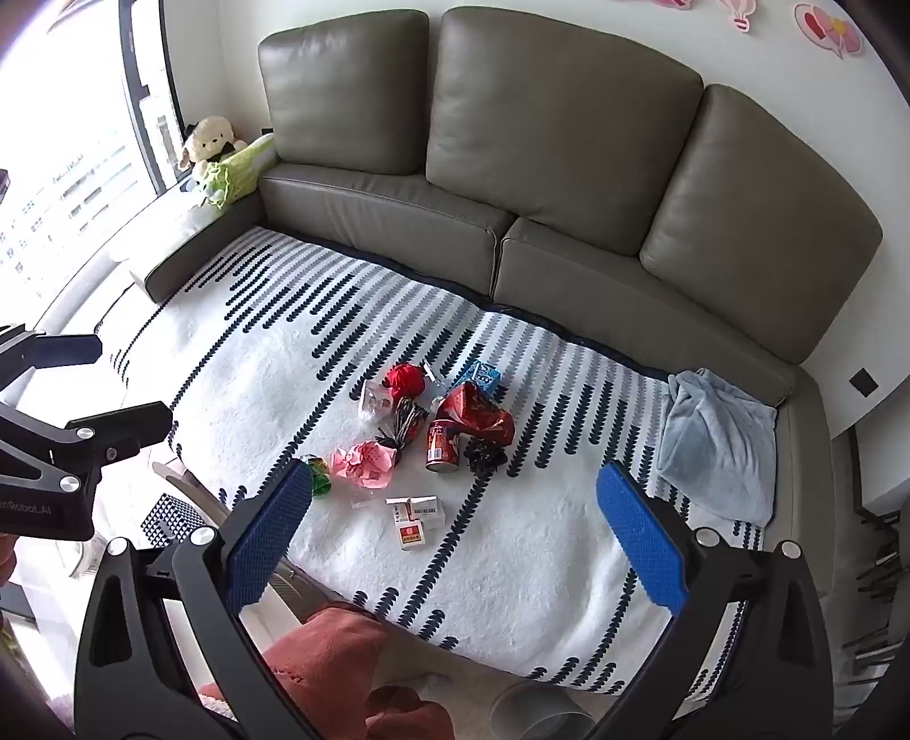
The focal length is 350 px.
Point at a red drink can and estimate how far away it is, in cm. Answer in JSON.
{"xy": [443, 440], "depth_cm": 64.2}
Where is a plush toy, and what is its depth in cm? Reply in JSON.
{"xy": [210, 140], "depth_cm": 91.4}
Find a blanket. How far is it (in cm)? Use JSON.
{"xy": [260, 356], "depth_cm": 77.4}
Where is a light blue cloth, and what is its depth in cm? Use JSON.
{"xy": [718, 448], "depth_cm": 62.0}
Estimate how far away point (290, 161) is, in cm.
98.8
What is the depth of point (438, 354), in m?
0.831
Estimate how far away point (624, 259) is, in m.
0.761
